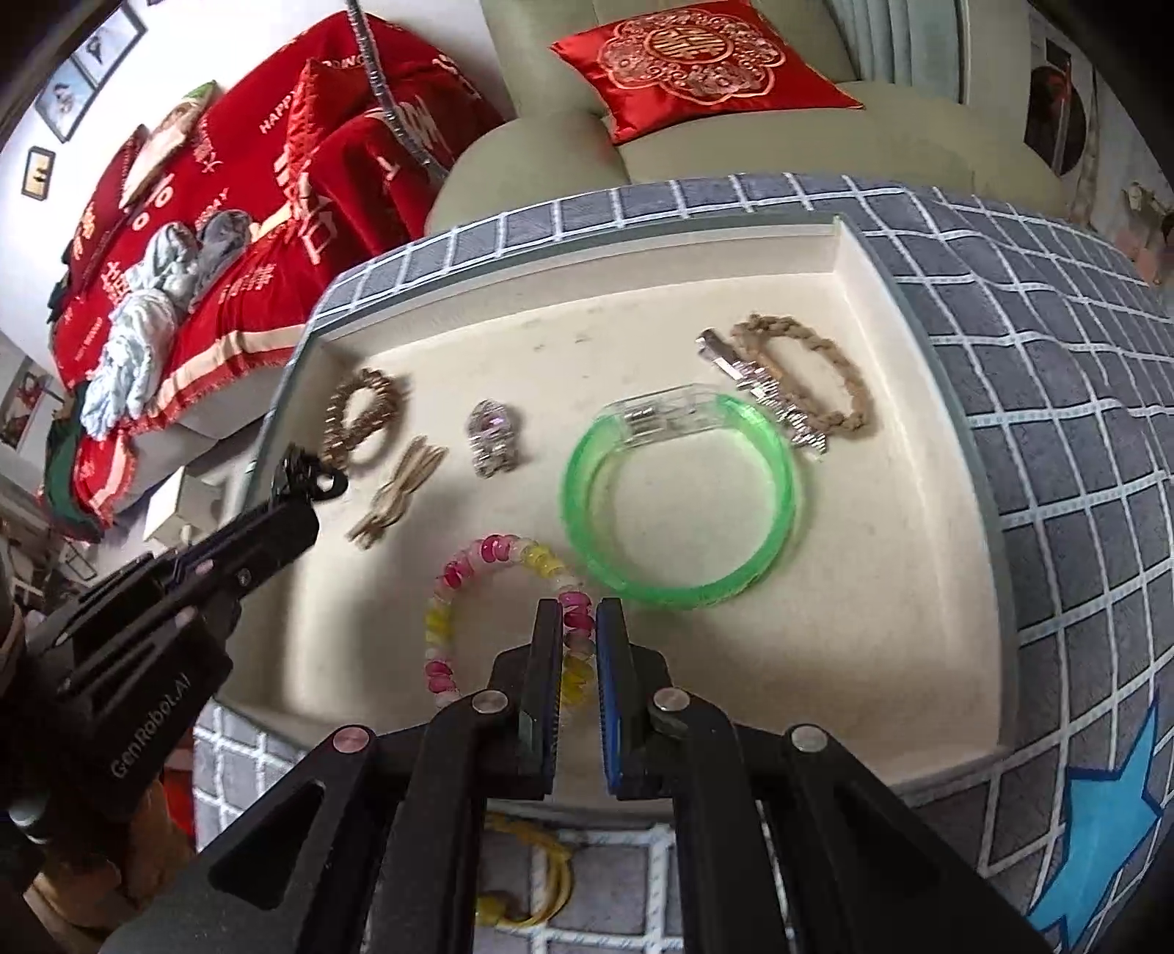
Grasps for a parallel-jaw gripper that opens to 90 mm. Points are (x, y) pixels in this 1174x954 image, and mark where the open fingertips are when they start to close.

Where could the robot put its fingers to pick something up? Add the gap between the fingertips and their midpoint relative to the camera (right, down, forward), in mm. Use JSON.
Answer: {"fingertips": [[550, 521], [807, 472]], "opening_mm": 90, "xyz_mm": [34, -1, 147]}

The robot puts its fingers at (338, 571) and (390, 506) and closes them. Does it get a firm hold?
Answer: No

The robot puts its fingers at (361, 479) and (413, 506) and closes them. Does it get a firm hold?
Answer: No

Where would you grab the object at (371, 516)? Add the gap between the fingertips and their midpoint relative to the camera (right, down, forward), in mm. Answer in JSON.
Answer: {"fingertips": [[342, 521], [397, 545]], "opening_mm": 39, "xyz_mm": [-90, 13, 182]}

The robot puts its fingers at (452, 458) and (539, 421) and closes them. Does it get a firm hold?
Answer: Yes

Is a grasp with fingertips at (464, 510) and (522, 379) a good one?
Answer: No

